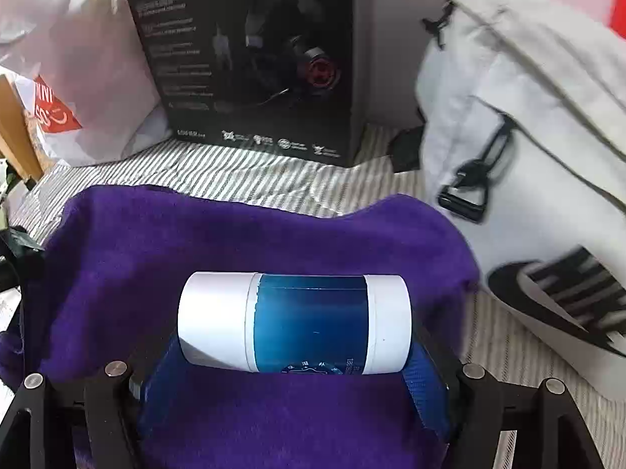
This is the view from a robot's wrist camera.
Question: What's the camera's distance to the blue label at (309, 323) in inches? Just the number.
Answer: 3

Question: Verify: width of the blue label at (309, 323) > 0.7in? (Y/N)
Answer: Y.

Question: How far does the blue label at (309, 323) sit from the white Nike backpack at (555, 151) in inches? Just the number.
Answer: 6

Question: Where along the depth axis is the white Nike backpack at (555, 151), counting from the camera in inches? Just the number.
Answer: 5

